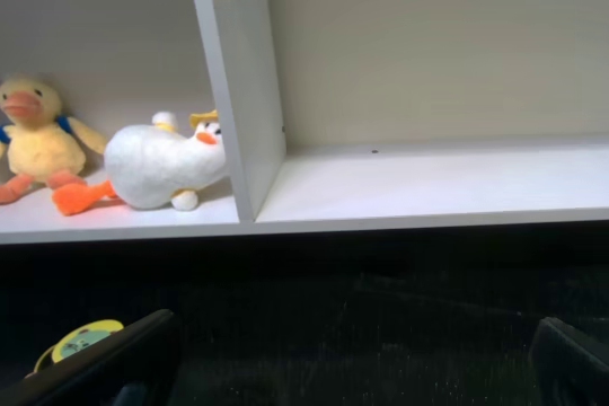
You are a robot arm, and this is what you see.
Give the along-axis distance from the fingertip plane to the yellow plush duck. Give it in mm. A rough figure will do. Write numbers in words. Two hundred eighty-two millimetres.
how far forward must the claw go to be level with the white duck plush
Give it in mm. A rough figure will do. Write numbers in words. Two hundred twenty millimetres.
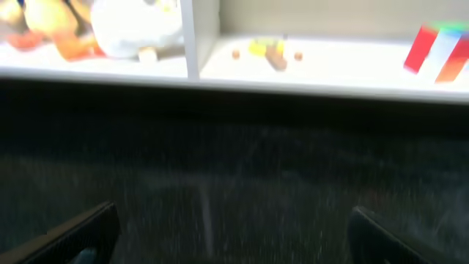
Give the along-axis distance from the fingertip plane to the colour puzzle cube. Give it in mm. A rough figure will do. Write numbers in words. One hundred ninety-five millimetres.
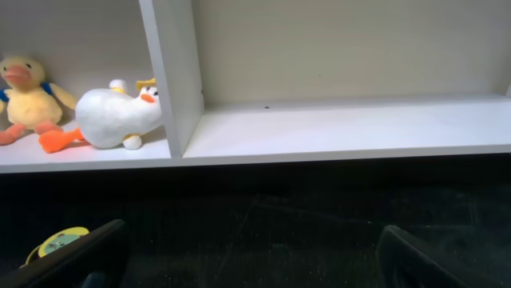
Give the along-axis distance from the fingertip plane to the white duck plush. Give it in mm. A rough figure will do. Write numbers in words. Two hundred twenty millimetres.
